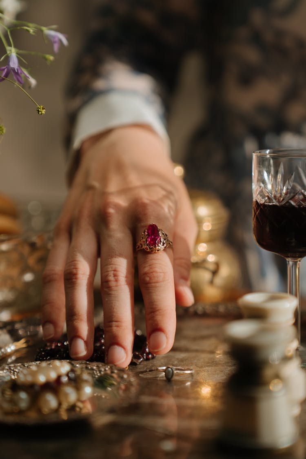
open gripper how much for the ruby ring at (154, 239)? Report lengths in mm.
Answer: about 21 mm
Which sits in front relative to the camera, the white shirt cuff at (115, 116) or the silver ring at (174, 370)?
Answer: the silver ring
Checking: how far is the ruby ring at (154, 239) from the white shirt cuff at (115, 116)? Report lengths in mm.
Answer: about 194 mm
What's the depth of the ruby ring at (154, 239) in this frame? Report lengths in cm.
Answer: about 49.2 cm
